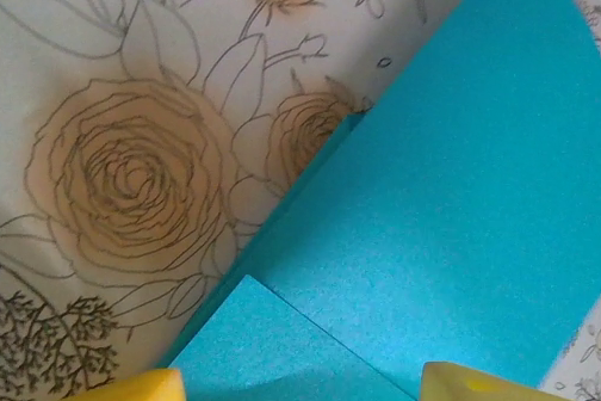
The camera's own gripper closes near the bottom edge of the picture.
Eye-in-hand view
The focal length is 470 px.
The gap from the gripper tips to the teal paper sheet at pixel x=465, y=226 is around 5.8 centimeters.
